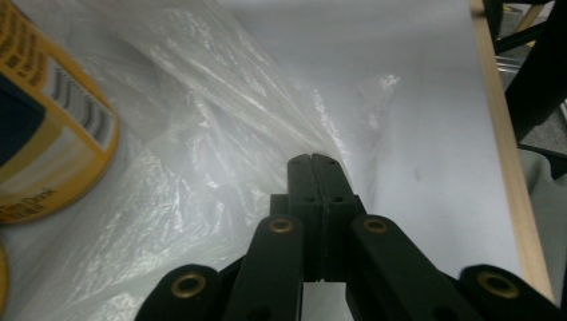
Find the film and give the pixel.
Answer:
(221,154)

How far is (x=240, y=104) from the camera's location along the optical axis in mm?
117

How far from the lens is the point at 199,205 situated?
94 mm

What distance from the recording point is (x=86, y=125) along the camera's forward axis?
9.7cm

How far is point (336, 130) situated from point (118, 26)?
119mm

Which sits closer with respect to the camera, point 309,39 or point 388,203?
point 388,203

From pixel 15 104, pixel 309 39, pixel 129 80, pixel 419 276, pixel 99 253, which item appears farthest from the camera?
pixel 309 39

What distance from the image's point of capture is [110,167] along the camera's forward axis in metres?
0.113

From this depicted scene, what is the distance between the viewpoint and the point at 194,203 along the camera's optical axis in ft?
0.308

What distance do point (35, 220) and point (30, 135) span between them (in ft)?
0.124

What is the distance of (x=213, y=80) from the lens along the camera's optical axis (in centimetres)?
12.4

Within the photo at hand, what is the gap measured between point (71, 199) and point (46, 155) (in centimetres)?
2.2

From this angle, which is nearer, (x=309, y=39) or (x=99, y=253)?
(x=99, y=253)

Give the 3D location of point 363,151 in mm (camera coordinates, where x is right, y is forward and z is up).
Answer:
(34, 124, 4)

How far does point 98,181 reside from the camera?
4.32 inches

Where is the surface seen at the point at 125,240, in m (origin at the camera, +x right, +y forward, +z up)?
(-0.055, 0.100, -0.028)

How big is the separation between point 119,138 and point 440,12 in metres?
0.188

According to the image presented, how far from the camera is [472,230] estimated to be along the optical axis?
0.362 feet
